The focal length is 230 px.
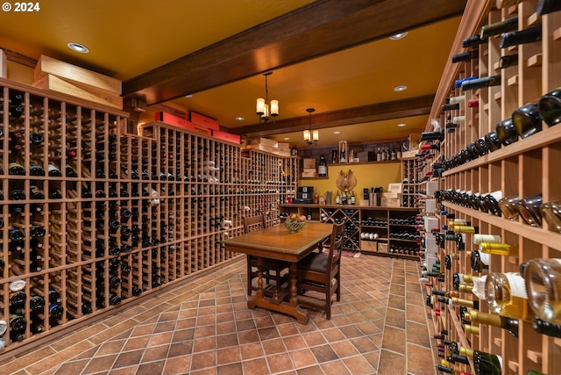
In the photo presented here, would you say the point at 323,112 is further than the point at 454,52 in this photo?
Yes

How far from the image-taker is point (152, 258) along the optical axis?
10.6ft

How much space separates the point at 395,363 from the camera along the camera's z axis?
196 cm

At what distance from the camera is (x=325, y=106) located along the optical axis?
396 cm

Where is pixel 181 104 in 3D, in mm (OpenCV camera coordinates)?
(-1634, -1368, 3816)

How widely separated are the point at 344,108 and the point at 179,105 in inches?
110

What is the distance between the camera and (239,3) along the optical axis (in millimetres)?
1757

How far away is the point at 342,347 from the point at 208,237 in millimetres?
2734

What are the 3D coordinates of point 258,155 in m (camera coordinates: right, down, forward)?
(-0.53, -0.77, 5.51)

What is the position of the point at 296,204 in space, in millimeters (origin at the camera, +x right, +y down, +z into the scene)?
(434, 446, 6219)

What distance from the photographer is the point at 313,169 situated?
22.2 ft

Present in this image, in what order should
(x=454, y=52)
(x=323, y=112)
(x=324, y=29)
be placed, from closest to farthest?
1. (x=454, y=52)
2. (x=324, y=29)
3. (x=323, y=112)

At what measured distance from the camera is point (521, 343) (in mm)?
622

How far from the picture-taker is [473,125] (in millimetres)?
1146

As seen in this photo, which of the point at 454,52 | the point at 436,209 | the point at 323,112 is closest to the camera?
the point at 454,52

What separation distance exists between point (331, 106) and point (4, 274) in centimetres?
434

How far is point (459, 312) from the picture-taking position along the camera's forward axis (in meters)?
1.36

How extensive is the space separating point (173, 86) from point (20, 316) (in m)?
2.66

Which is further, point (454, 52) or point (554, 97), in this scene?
point (454, 52)

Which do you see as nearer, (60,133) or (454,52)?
(454,52)

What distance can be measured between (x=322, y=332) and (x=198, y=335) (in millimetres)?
1237

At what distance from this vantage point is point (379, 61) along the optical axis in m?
2.55

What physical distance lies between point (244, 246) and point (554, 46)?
2.49 m
